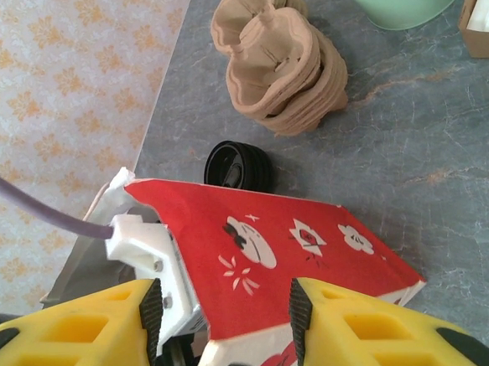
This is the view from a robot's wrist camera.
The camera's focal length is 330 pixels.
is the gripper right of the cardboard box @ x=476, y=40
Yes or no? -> no
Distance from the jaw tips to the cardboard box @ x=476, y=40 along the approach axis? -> About 218 mm along the axis.
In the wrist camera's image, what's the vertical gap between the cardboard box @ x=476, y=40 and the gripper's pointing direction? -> A correction of 51 mm up.
